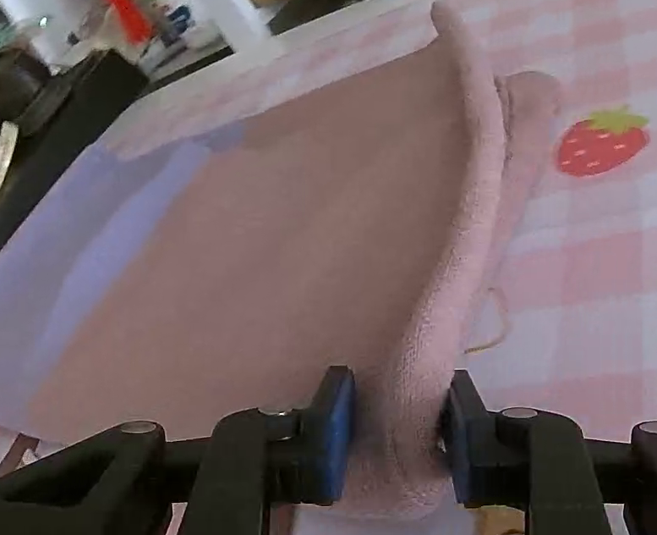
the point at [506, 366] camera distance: 0.175 m.
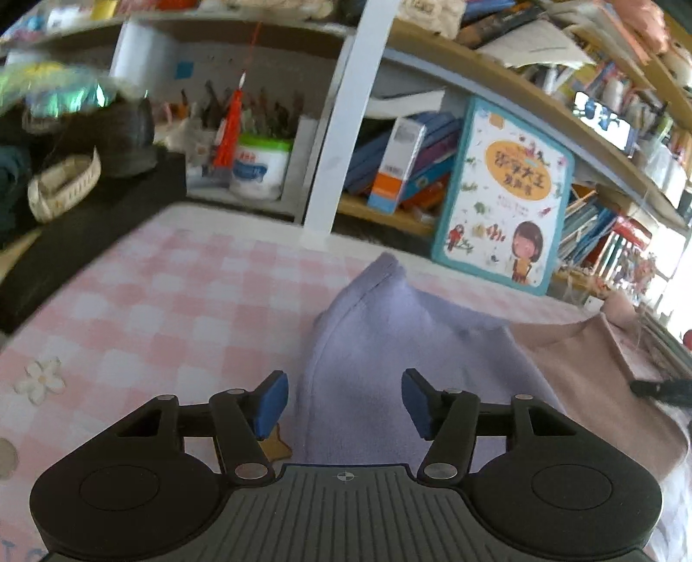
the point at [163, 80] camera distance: 0.504 m.
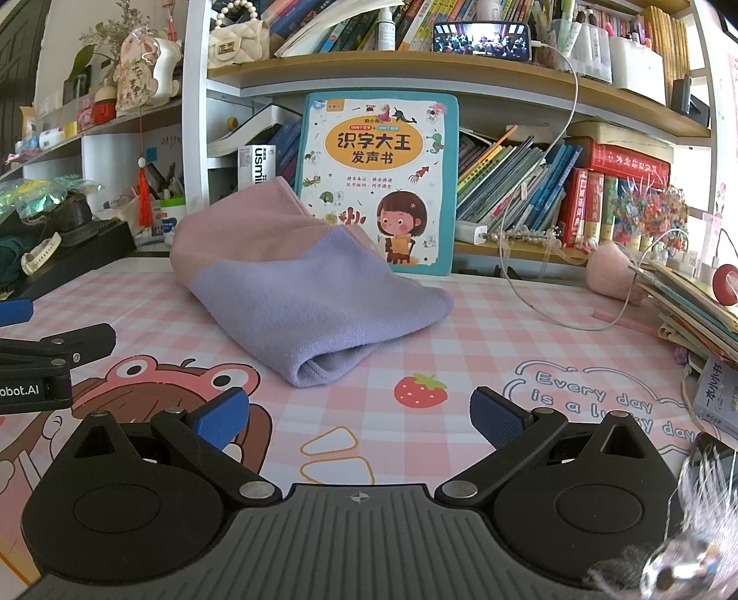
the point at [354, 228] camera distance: 0.490 m.
